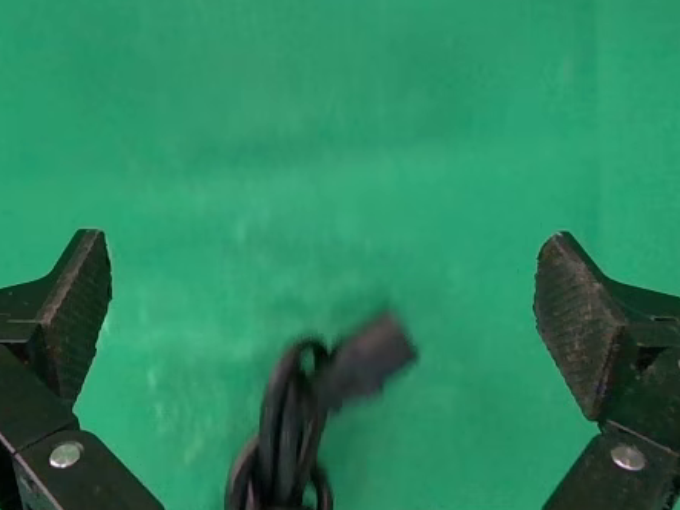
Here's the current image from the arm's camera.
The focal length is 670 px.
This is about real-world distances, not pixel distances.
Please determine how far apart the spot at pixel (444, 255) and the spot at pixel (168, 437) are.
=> 13.6 centimetres
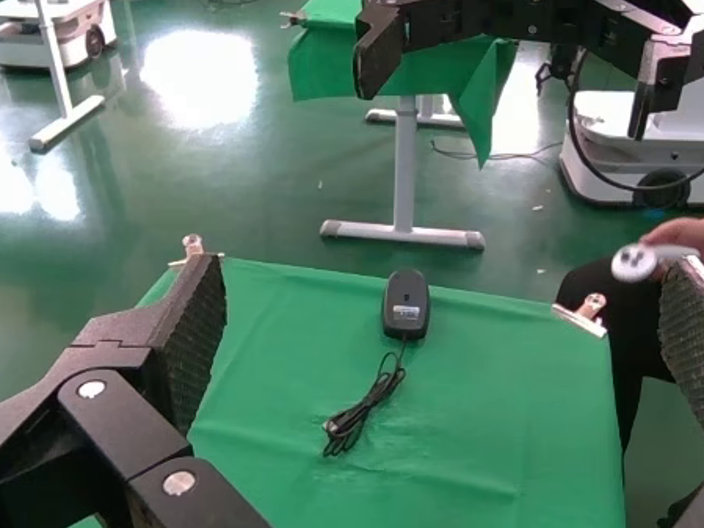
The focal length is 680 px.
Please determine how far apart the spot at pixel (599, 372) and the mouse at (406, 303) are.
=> 24.3 centimetres
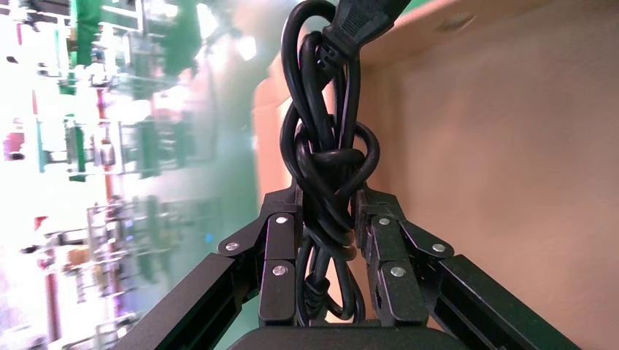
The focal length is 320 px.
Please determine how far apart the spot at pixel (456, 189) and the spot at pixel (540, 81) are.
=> 8.8 centimetres
